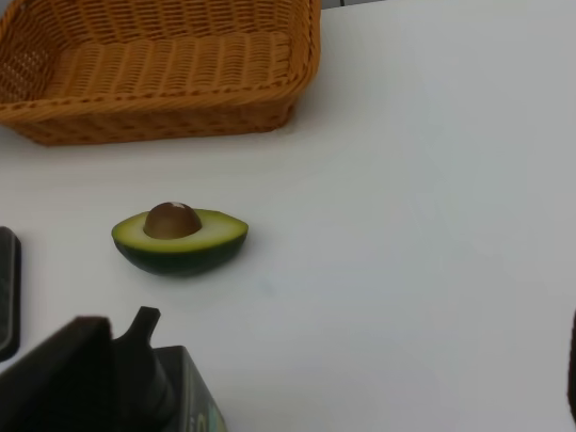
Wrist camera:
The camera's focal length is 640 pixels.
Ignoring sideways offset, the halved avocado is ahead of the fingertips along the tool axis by 28 cm.
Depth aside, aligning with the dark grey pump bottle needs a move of 7 cm to the left and 12 cm down.
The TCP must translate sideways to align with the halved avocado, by 10 cm to the left.
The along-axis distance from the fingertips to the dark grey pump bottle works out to 13 cm.
